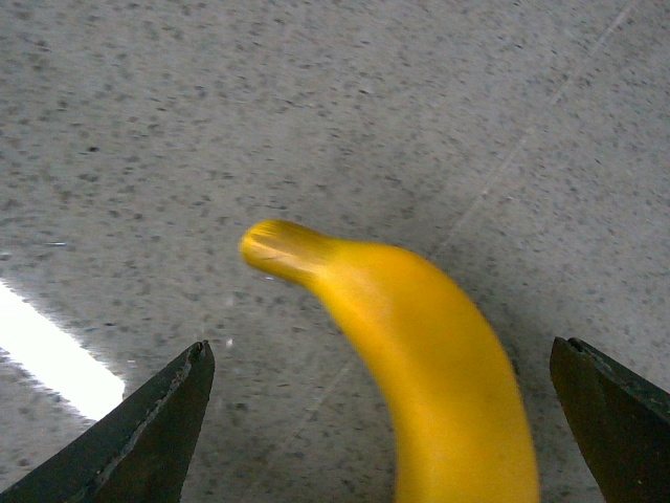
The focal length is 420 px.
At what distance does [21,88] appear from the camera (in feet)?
0.44

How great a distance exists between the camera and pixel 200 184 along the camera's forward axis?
141 millimetres

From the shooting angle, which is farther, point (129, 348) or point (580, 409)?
point (129, 348)

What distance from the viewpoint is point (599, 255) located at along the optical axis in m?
0.17

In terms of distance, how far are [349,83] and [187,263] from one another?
0.296 ft

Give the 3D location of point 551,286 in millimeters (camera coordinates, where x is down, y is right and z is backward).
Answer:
(12, 86, -165)

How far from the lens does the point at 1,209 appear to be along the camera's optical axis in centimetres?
12.7

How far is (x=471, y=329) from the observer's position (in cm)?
11.7

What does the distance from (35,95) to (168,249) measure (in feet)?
0.22

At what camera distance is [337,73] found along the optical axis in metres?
0.16

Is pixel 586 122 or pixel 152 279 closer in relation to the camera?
pixel 152 279

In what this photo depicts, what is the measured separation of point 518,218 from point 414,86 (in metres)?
0.07

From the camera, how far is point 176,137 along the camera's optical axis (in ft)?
0.46

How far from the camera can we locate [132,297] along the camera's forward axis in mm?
131

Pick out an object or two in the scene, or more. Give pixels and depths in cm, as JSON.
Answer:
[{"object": "banana", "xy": [429, 357], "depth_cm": 11.2}]

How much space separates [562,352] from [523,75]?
13.4 cm

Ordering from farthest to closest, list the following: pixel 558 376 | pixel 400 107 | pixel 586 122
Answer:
pixel 586 122 > pixel 400 107 > pixel 558 376

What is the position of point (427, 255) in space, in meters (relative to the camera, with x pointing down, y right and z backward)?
(-0.001, 0.034, -0.155)
